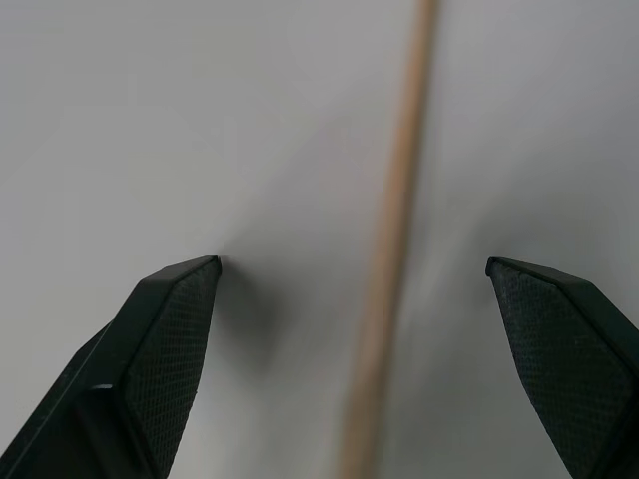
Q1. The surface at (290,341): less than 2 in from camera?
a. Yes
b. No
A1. b

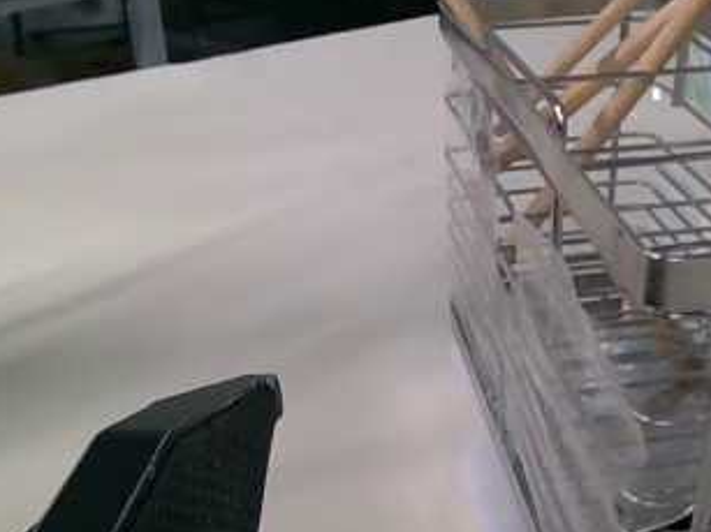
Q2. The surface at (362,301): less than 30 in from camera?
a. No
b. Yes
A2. b

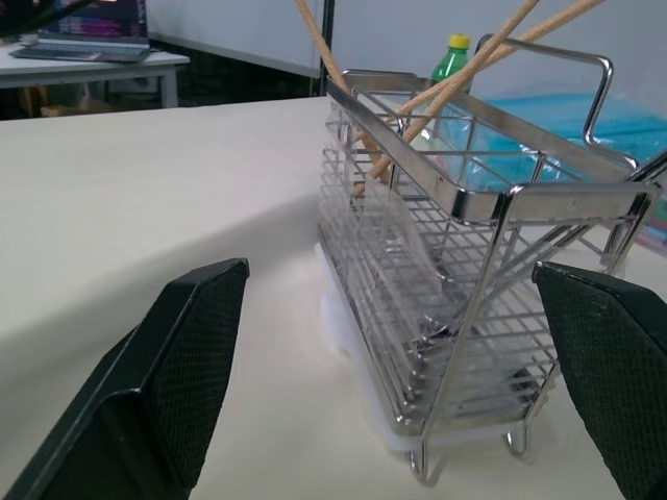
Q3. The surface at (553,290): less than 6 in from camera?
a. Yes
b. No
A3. a

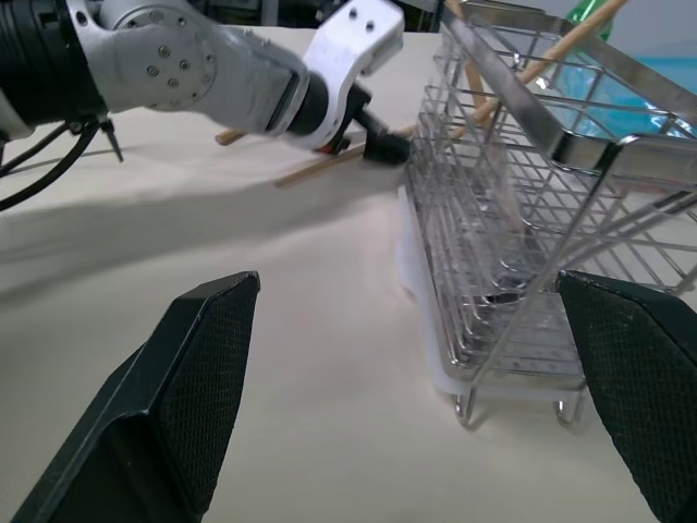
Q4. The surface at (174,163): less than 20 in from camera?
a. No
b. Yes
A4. b

